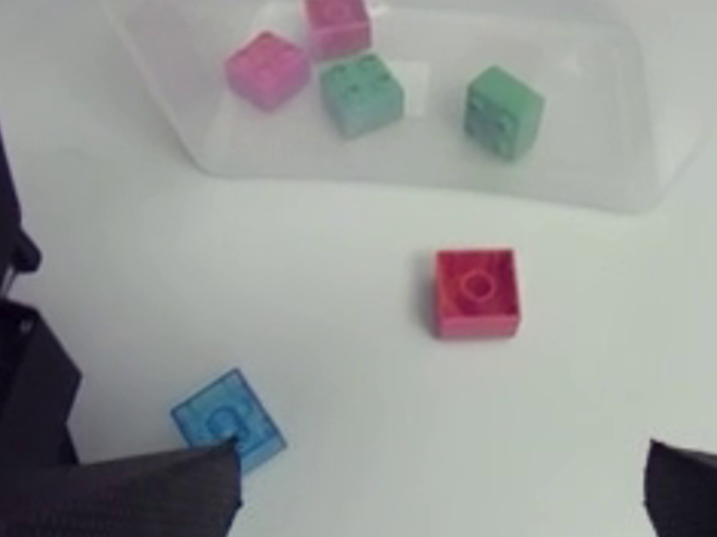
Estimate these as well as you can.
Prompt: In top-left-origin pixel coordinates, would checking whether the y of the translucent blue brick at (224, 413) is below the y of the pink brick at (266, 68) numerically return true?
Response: no

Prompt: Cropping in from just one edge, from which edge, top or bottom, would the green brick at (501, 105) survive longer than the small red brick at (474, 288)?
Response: bottom

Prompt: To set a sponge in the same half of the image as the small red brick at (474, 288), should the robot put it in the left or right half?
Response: right

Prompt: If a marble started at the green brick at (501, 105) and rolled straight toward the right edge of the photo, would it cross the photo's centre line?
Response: no

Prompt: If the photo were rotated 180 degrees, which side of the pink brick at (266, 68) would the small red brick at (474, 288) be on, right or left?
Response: left

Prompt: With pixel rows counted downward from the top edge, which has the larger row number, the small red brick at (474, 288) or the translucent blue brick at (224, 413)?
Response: the translucent blue brick

